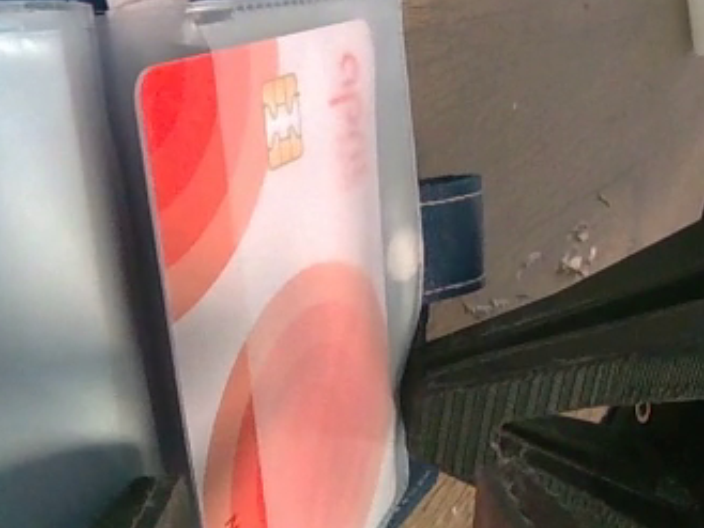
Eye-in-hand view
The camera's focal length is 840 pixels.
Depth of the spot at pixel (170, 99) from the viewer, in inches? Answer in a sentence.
Relative to the camera, the spot at pixel (170, 99) sits at a depth of 3.5 inches.
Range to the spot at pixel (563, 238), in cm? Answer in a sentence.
Measured from the camera, the spot at pixel (563, 238) is 26.2 centimetres away.
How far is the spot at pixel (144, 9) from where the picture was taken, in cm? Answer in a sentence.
From where the picture was taken, the spot at pixel (144, 9) is about 9.0 centimetres away.
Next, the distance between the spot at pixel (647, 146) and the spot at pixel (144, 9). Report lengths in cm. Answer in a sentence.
distance from the spot at pixel (647, 146) to the spot at pixel (144, 9) is roughly 30.1 centimetres
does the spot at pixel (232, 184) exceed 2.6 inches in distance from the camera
Yes
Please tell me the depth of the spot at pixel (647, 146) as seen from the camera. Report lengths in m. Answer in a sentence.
The depth of the spot at pixel (647, 146) is 0.352 metres.
